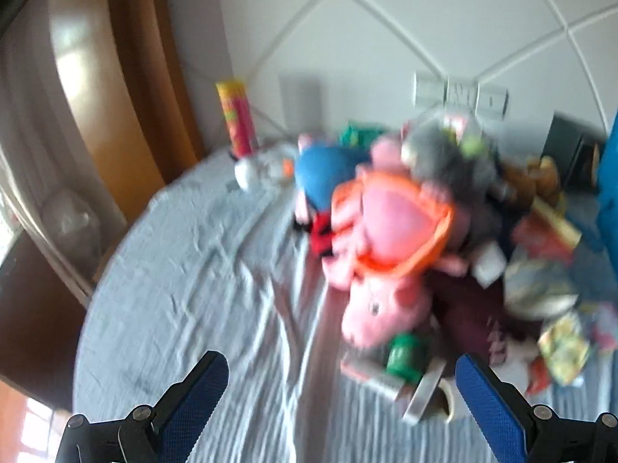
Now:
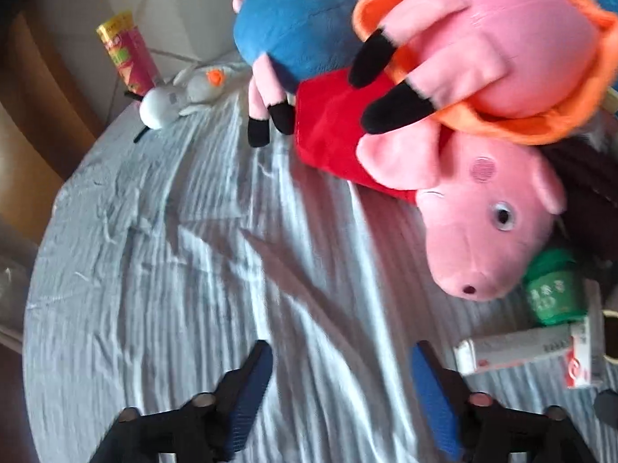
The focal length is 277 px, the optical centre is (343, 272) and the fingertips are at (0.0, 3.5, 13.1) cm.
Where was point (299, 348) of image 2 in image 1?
[273, 338]
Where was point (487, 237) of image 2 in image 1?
[363, 316]
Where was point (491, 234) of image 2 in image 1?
[366, 315]
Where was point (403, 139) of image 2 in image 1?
[338, 263]
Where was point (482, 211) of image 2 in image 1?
[366, 303]
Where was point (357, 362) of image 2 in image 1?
[294, 352]
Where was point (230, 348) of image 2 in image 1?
[245, 329]
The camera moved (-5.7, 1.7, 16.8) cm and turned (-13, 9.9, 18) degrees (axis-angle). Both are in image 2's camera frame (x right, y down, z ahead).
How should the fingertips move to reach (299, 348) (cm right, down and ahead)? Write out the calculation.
In image 1: (273, 338)
Lens distortion: too large to triangulate
Estimated depth ≈ 15.4 cm
Right of the camera ≈ -2.5 cm
Down from the camera ≈ 4.4 cm
Offset = (right, down, depth) - fingertips = (-2.5, 4.4, 15.4) - (0.0, 3.5, 13.1) = (-2.5, 0.9, 2.3) cm
Between the fingers? no
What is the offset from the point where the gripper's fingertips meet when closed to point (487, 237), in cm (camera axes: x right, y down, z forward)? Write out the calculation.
In image 1: (363, 316)
Lens distortion: too large to triangulate
Estimated depth ≈ 12.8 cm
Right of the camera ≈ 7.4 cm
Down from the camera ≈ -1.8 cm
Offset = (right, down, depth) - fingertips = (7.4, -1.8, 12.8) - (0.0, 3.5, 13.1) = (7.4, -5.3, -0.3) cm
Between the fingers? no
